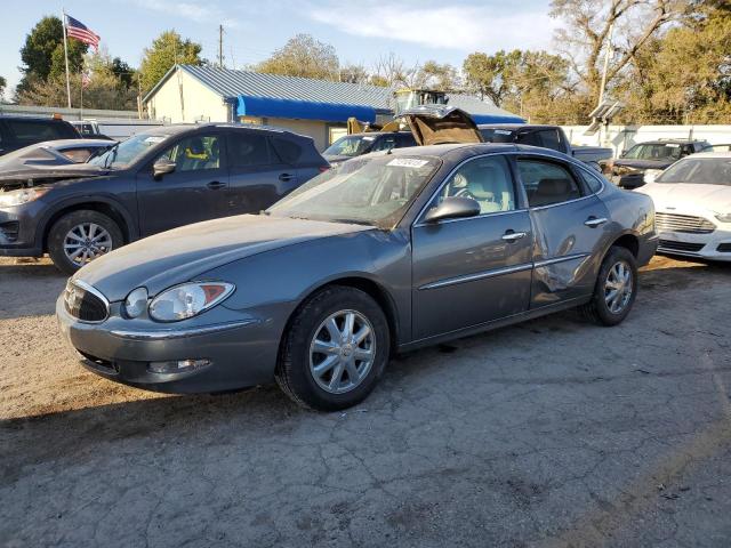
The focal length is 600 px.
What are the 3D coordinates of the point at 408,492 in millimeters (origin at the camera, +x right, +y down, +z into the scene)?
(196, 1000, 2740)

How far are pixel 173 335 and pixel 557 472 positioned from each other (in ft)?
6.61

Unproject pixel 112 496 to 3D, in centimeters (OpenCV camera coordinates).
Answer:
(-114, 100, 270)

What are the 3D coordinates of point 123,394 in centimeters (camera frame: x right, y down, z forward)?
(-151, 75, 375)

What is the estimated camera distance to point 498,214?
433 cm

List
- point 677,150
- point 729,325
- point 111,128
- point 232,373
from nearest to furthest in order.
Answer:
point 232,373 < point 729,325 < point 677,150 < point 111,128

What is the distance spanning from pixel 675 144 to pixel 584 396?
16.4 m

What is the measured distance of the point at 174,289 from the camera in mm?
3111

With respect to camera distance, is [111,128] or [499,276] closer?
[499,276]

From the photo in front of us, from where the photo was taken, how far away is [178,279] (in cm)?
314

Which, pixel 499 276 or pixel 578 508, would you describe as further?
pixel 499 276

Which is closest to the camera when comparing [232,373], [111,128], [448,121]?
[232,373]

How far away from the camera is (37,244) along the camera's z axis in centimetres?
652

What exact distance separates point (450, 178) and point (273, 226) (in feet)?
4.13

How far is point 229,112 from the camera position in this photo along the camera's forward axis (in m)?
27.3

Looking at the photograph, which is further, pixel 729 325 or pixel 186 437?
pixel 729 325

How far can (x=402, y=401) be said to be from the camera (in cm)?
370

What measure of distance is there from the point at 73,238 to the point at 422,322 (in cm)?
467

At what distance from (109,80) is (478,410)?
57.0 meters

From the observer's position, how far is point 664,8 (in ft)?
123

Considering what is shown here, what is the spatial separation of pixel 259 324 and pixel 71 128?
1082 centimetres

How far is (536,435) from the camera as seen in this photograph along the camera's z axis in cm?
328

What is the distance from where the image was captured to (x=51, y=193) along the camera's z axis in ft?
21.4
